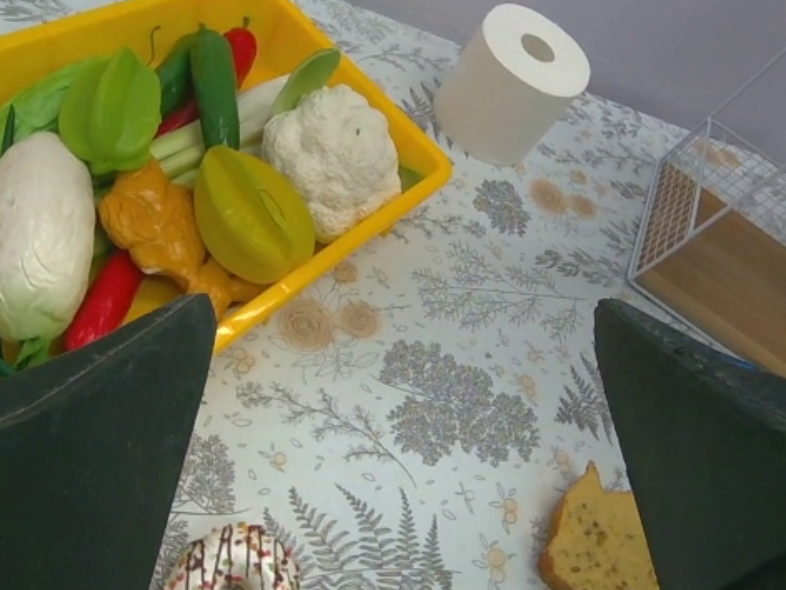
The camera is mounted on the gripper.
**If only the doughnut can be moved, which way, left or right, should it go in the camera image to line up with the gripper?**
right

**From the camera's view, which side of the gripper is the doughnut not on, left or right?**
right

